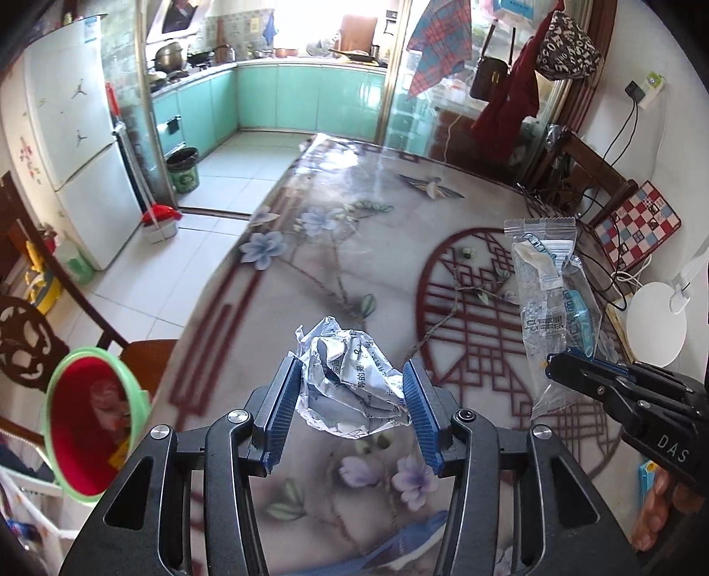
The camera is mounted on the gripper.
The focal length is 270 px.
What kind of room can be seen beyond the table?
A kitchen can be seen beyond the table.
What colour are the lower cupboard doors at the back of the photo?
The lower cupboard doors are a pale turquoise green.
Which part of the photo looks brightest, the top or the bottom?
The top looks brightest, with strong light around the far counter.
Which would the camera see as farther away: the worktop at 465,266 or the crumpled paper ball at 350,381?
worktop
